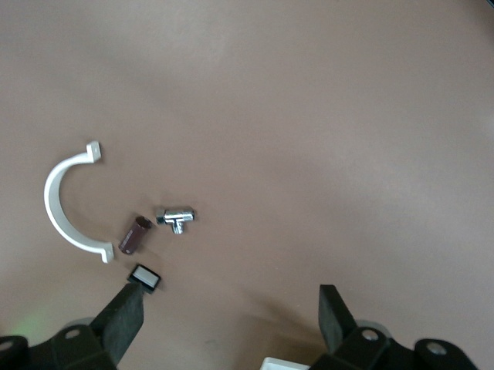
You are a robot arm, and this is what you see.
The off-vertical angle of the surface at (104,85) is 90°.
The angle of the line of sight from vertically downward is 16°.
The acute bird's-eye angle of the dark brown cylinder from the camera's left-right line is 56°.
